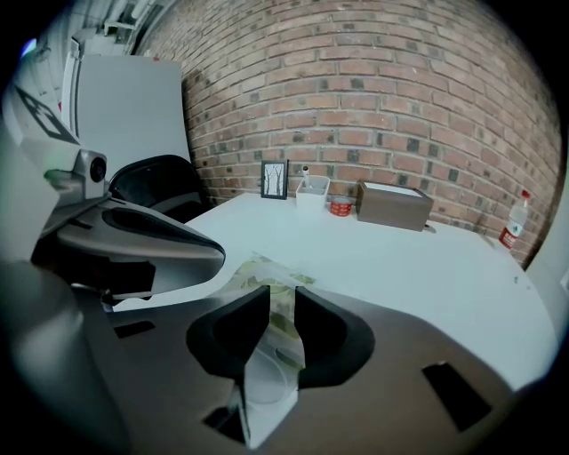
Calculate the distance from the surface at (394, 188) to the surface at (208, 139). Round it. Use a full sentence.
The distance of the surface at (394, 188) from the surface at (208, 139) is about 83 cm.
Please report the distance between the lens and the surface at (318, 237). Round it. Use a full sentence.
The surface at (318, 237) appears at a camera distance of 30 cm.
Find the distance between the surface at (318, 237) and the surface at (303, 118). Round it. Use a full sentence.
A straight line from the surface at (318, 237) to the surface at (303, 118) would be 39 cm long.
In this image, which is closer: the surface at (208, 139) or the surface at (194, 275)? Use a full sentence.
Of the surface at (208, 139) and the surface at (194, 275), the camera is closer to the surface at (194, 275).
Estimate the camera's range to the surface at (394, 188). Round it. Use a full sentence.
The surface at (394, 188) sits 35 cm from the camera.
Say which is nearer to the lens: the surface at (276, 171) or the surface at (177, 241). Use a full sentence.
In this photo, of the surface at (276, 171) and the surface at (177, 241), the one closer to the camera is the surface at (177, 241).
